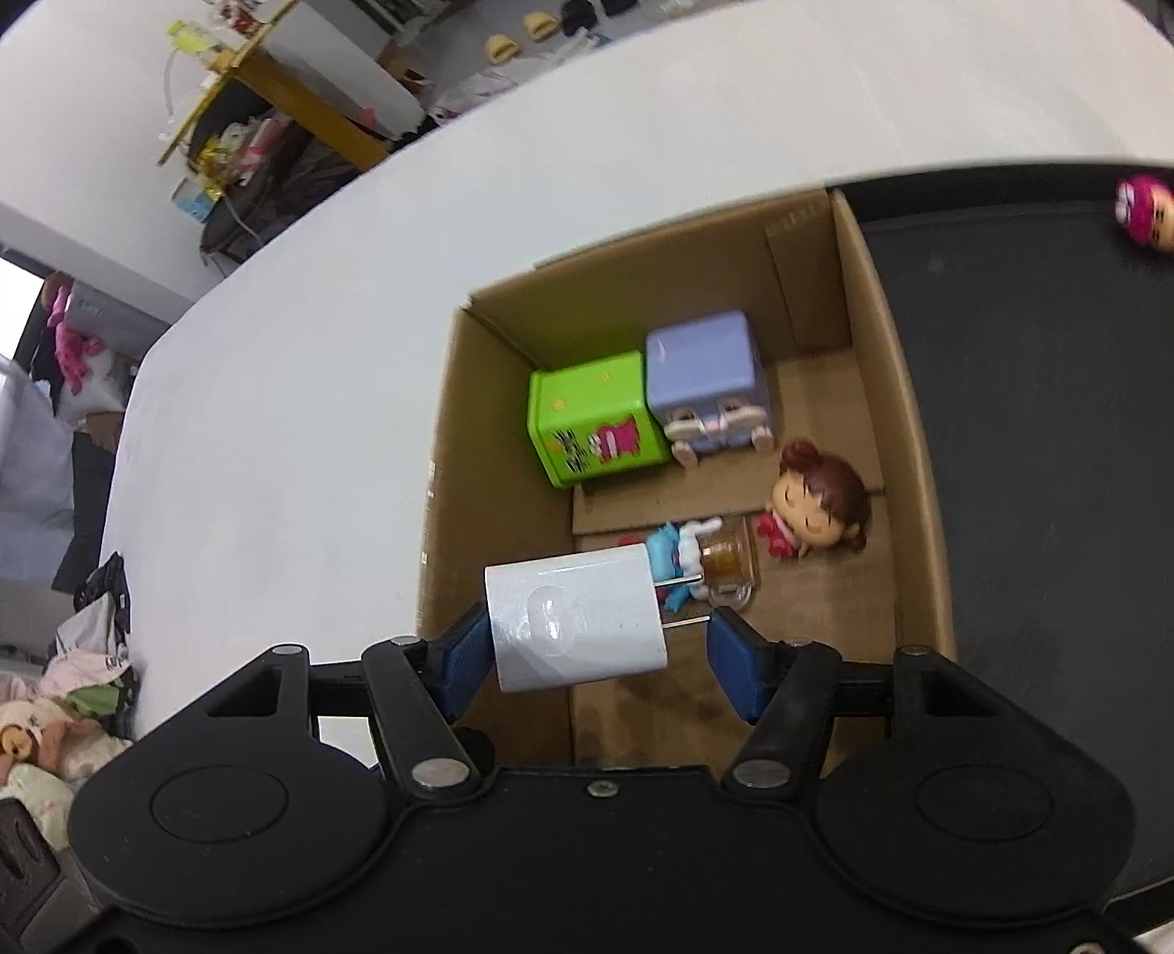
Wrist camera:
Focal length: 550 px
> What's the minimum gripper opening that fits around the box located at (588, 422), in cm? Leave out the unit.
5.0
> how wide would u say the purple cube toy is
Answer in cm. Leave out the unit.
4.7
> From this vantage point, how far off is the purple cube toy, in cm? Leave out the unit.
20.4
